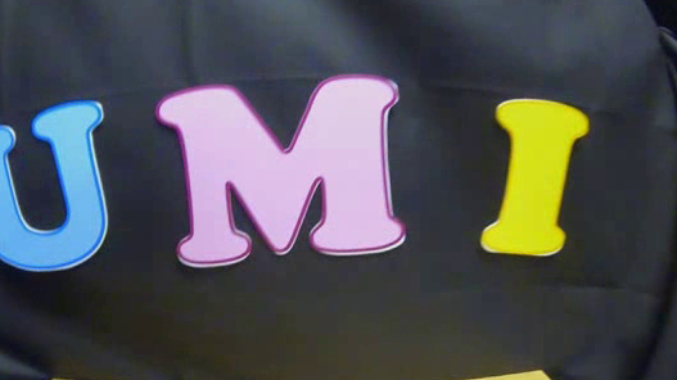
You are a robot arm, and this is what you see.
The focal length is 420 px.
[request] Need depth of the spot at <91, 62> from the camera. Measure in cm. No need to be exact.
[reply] Depth: 54 cm.
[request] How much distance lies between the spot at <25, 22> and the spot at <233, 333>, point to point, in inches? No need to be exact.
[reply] It comes to 29 in.
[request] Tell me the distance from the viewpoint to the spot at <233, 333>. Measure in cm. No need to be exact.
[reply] The spot at <233, 333> sits about 66 cm away.
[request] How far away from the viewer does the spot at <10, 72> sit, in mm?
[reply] Depth: 508 mm.
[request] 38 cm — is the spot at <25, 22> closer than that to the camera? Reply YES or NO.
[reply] NO
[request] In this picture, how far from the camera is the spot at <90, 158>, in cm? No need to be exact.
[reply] Roughly 56 cm from the viewpoint.
